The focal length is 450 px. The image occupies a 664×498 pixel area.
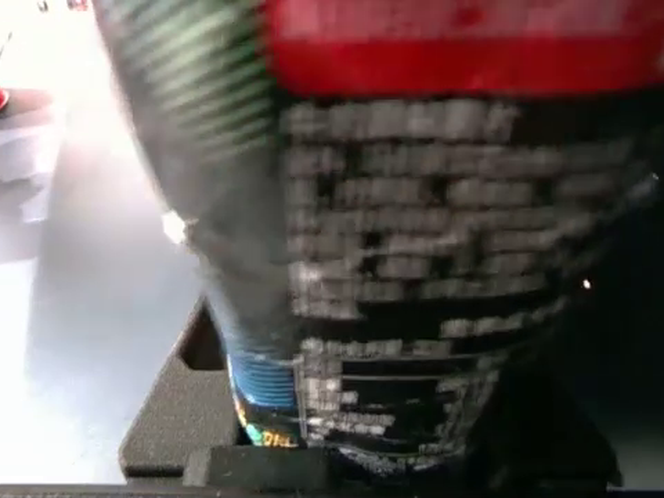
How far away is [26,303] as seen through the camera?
0.21 metres

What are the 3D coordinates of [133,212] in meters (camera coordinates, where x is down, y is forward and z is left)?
(-0.021, 0.251, 0.113)

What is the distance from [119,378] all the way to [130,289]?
4.8 centimetres

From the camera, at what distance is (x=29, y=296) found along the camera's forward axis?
8.32 inches

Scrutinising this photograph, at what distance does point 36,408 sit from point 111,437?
3.8 centimetres

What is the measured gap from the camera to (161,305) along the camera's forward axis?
0.21m

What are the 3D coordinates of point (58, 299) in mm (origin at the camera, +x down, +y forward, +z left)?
(24, 211, 132)

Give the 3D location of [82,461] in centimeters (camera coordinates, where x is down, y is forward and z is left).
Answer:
(7.6, 15.6, 8.9)

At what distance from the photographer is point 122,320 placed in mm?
202

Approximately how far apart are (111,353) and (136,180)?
0.400 ft

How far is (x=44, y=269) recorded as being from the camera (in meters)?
0.22

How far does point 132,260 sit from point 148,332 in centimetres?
5.0

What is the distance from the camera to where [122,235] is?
23.9 centimetres

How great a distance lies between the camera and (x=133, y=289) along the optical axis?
0.702 feet

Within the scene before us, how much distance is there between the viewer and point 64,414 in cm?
17.1

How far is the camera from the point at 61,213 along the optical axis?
250mm

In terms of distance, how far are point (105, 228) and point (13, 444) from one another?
118 mm
